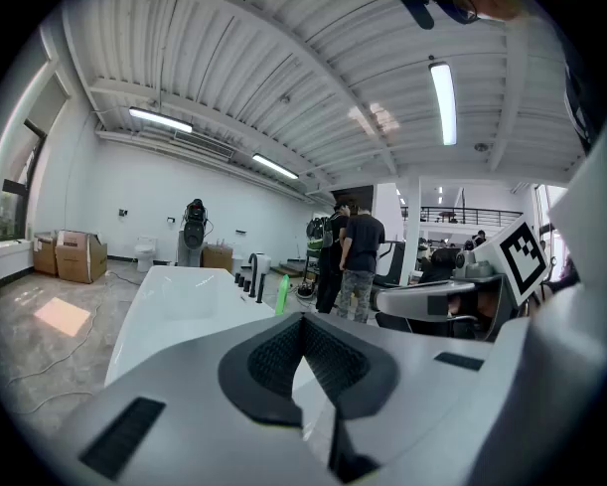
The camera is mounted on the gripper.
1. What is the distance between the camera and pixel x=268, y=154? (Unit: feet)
Approximately 9.8 ft.
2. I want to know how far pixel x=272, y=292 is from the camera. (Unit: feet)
Approximately 8.5 ft.
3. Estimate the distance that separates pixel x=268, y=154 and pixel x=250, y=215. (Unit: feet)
Approximately 5.4 ft.
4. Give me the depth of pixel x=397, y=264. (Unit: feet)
Approximately 9.3 ft.
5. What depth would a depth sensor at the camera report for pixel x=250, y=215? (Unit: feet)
Approximately 12.7 ft.
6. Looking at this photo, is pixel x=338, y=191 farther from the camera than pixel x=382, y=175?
Yes.
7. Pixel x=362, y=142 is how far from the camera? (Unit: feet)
Approximately 7.1 ft.
